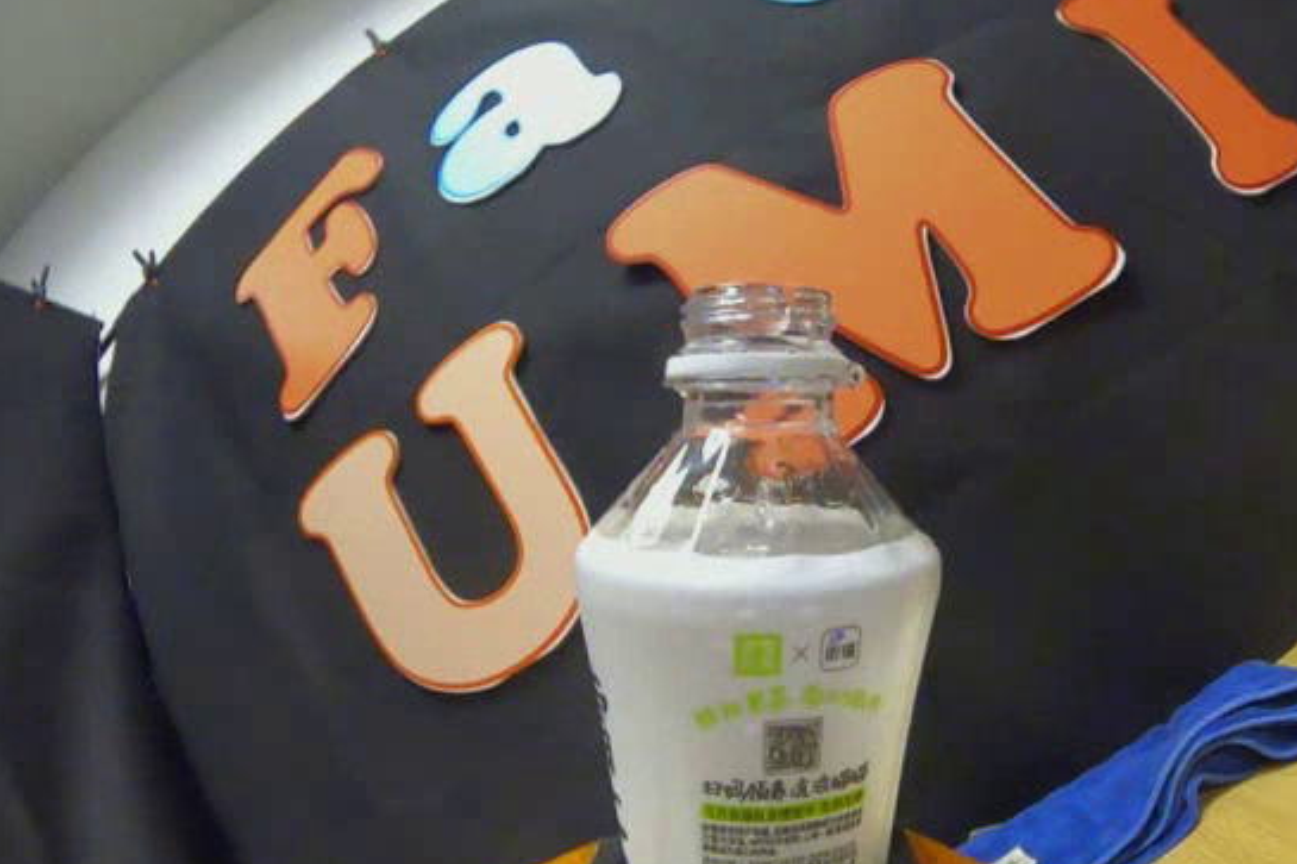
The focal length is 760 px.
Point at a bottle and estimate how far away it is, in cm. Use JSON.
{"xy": [760, 731], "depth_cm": 9.7}
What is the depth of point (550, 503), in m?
0.63
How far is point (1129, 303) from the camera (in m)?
0.55
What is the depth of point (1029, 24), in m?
0.59
